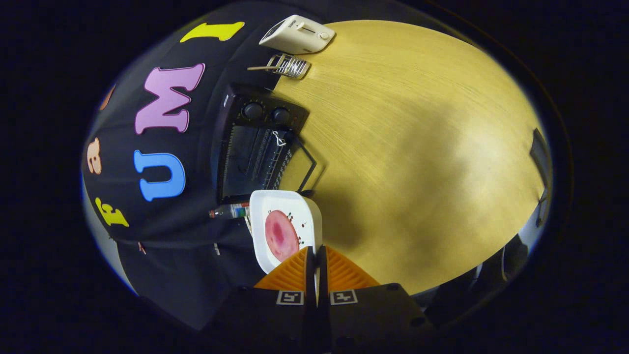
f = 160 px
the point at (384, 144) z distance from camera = 19.5 centimetres.
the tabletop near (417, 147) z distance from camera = 15.9 centimetres.
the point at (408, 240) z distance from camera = 17.2 centimetres.
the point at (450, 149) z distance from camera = 12.7 centimetres.
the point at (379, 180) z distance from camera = 20.6 centimetres.
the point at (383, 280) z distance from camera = 19.2 centimetres.
